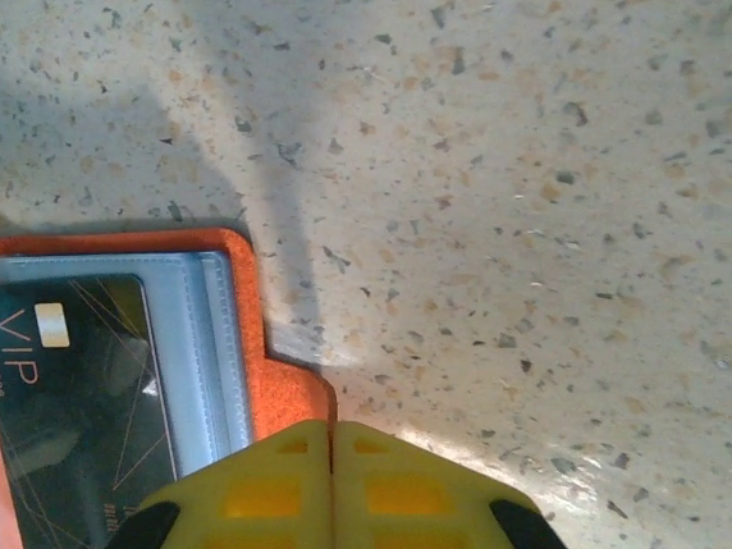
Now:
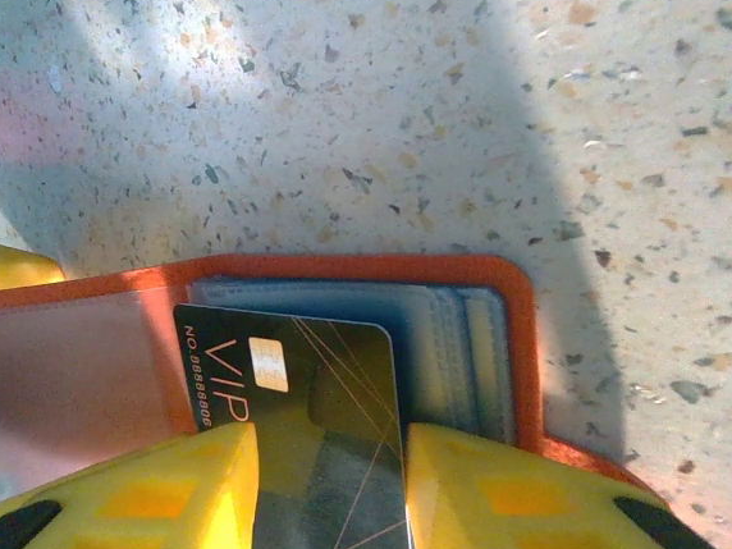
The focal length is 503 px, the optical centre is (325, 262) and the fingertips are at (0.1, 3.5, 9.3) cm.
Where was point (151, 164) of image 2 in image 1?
[98, 180]
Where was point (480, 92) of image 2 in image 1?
[463, 222]
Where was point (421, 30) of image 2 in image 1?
[424, 158]
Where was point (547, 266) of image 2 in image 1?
[483, 363]
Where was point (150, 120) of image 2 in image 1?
[107, 137]
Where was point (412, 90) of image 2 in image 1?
[404, 202]
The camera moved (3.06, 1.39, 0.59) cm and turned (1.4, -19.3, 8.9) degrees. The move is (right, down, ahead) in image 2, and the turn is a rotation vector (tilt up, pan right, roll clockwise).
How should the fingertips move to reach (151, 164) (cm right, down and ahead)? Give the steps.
Same point in image 1: (98, 180)
Lens distortion: small
Corrected for the turn = (98, 180) rotated by (-1.4, 19.3, -8.9) degrees = (273, 220)
Disparity in x = 273 - 151 = 122 px
Pixels from centre = 273 - 325 = -52 px
Depth = (focal length * move right - pixels from centre * move ahead) / disparity = (503 * 3.06 - (-52) * 0.59) / 122 = (1539.18 - (-30.68)) / 122 = 1569.86 / 122 = 12.9 cm
Right of the camera = (x - centre x) * depth / focal length = (151 - 325) * 12.9 / 503 = -4.5 cm
Down from the camera = (y - centre y) * depth / focal length = (164 - 262) * 12.9 / 503 = -2.5 cm
From the fingertips = (right, down, depth) - fingertips = (-4.5, -2.5, 12.9) - (0.1, 3.5, 9.3) = (-4.6, -6.0, 3.6) cm
If I closed now, would that point be between the fingertips? no
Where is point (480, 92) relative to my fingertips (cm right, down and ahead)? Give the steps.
Same point in image 1: (463, 222)
Lens distortion: small
Corrected for the turn = (463, 222) rotated by (-1.4, 19.3, -8.9) degrees = (662, 190)
Disparity in x = 662 - 480 = 182 px
Pixels from centre = 662 - 325 = 337 px
Depth = (focal length * move right - pixels from centre * move ahead) / disparity = (503 * 3.06 - 337 * 0.59) / 182 = (1539.18 - 198.83) / 182 = 1340.35 / 182 = 7.4 cm
Right of the camera = (x - centre x) * depth / focal length = (480 - 325) * 7.4 / 503 = 2.3 cm
Down from the camera = (y - centre y) * depth / focal length = (92 - 262) * 7.4 / 503 = -2.5 cm
From the fingertips = (right, down, depth) - fingertips = (2.3, -2.5, 7.4) - (0.1, 3.5, 9.3) = (2.2, -6.0, -1.9) cm
If I closed now, would that point be between the fingertips? no
